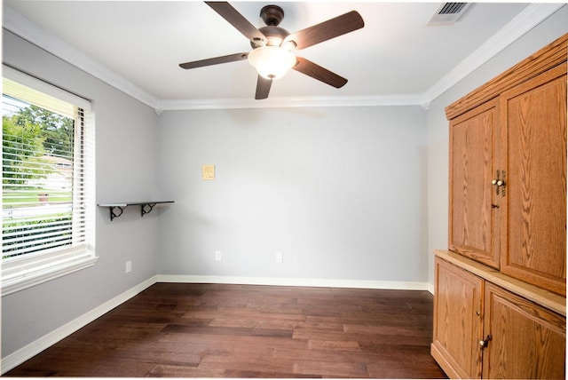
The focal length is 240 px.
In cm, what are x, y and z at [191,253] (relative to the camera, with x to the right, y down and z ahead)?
(-121, 83, 317)

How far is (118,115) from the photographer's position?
256 centimetres

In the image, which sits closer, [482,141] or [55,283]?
[482,141]

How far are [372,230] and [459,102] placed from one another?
1.78m

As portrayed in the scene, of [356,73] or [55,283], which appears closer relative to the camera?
[55,283]

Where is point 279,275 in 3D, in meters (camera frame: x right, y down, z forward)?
(-0.06, 1.09, 3.09)

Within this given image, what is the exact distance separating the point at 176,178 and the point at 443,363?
3.23 meters

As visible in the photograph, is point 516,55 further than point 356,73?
No

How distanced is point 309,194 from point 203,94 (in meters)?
1.79

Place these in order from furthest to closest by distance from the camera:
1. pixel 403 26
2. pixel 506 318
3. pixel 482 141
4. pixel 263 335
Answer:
pixel 263 335 → pixel 403 26 → pixel 482 141 → pixel 506 318

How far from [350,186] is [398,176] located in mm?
594

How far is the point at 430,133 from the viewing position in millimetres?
2877

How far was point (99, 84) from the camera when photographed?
234 cm

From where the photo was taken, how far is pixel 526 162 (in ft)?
3.74

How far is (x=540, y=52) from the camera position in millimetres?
1071

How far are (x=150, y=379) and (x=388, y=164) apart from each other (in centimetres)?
298

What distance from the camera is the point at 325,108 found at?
3.05m

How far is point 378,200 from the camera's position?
299 cm

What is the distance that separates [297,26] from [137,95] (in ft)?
6.86

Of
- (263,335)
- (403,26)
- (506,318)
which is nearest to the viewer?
(506,318)

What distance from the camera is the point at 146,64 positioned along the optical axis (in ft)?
7.46

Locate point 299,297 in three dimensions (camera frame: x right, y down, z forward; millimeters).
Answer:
(175, 1214, 2725)

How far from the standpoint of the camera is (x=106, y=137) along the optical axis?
2.41 metres
